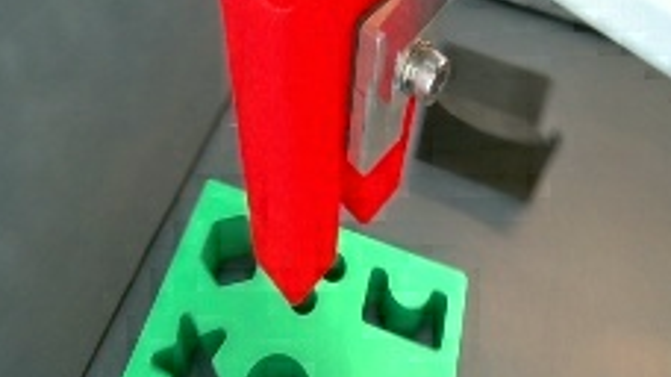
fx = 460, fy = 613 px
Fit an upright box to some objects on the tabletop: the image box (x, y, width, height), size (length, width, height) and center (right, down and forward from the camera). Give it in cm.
dark gray notched block: [418, 44, 141, 156]; [11.4, 11.0, 6.2]; [15.6, -5.7, 48.2] cm

